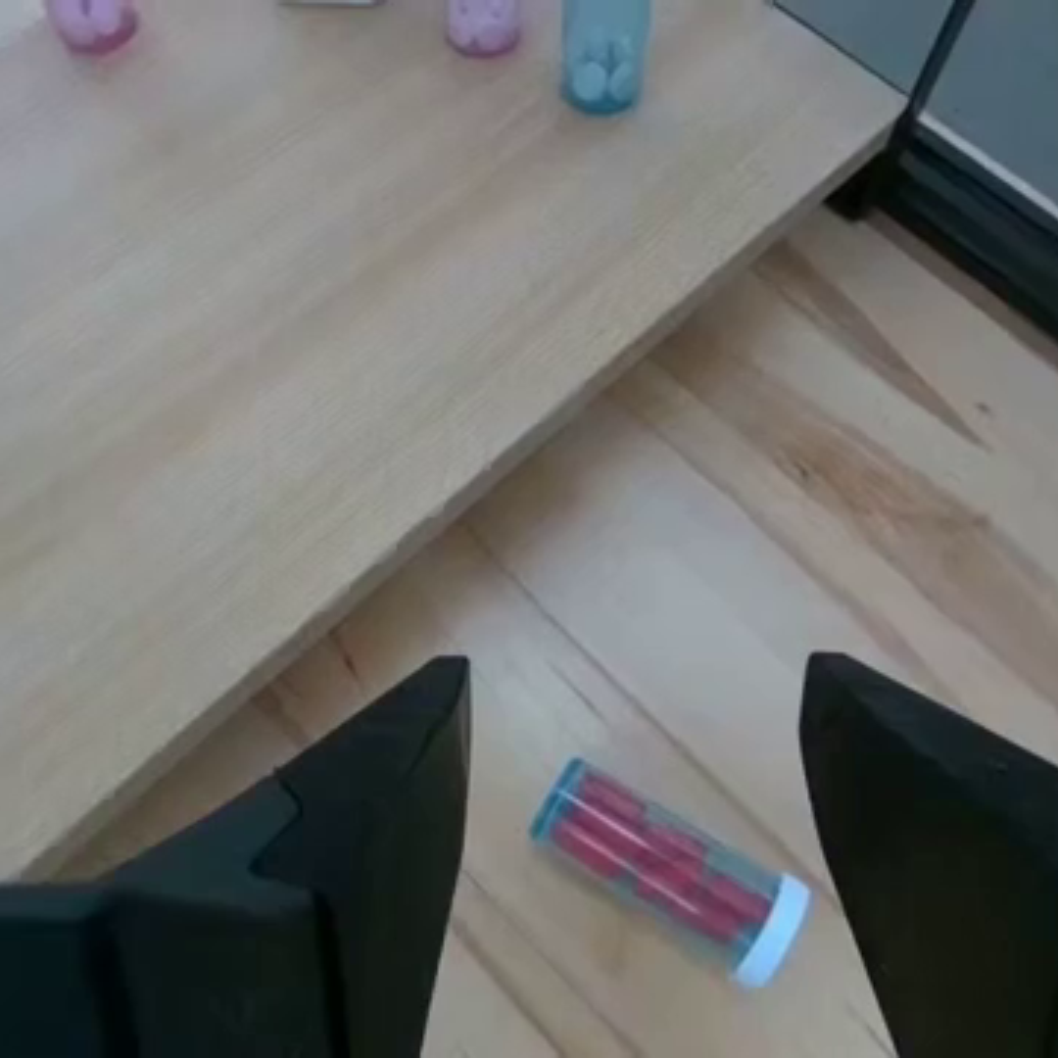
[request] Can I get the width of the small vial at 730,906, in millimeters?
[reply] Approximately 22 millimeters.
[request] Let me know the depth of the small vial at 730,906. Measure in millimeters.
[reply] It's about 216 millimeters away.
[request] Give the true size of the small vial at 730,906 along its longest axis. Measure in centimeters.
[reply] Somewhere around 6.3 centimeters.
